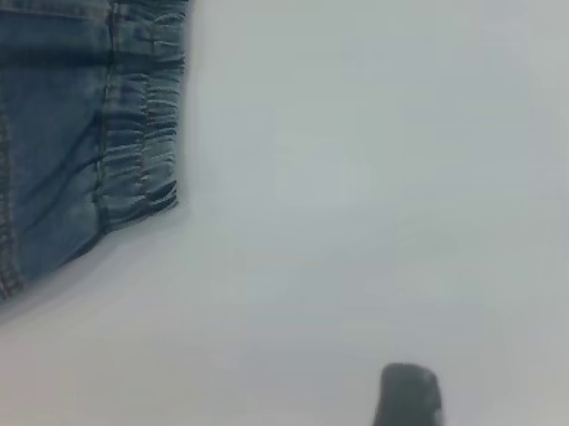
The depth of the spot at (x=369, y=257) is 44.3 cm.
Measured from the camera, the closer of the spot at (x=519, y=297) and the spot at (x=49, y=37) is the spot at (x=519, y=297).
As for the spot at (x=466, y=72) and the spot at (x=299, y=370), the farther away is the spot at (x=466, y=72).
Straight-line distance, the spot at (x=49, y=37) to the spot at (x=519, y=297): 29.3 cm.
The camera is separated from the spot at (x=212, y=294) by 44.0 cm.
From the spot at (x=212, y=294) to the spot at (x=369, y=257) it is 7.9 cm.
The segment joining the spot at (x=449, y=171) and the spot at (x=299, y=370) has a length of 13.3 cm.
